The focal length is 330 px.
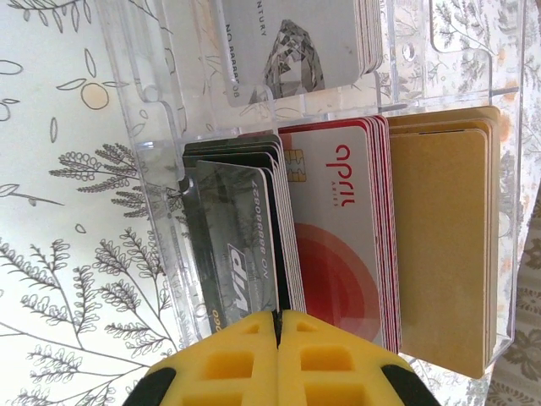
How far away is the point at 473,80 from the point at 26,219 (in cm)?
34.9

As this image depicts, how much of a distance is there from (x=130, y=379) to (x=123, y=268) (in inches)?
1.93

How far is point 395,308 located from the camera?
11.2cm

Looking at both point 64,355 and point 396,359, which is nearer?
point 396,359

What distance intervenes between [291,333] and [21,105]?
11.1 centimetres

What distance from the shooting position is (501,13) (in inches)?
12.63

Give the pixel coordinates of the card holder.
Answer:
(161,169)

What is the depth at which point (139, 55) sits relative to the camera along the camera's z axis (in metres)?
0.127

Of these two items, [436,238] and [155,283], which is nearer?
[436,238]

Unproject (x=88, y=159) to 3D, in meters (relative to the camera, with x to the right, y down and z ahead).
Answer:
(-0.068, -0.016, 0.120)

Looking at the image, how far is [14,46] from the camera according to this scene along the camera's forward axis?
4.11 inches

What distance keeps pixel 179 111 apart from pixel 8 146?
60mm

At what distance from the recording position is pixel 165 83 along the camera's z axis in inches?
5.26

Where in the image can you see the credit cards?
(338, 245)

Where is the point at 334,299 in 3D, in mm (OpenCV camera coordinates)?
(22, 34, 116)

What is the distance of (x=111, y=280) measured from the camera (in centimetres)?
13.0

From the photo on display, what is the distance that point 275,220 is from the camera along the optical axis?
0.092 metres

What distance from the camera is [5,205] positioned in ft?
0.352

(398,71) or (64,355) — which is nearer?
(64,355)
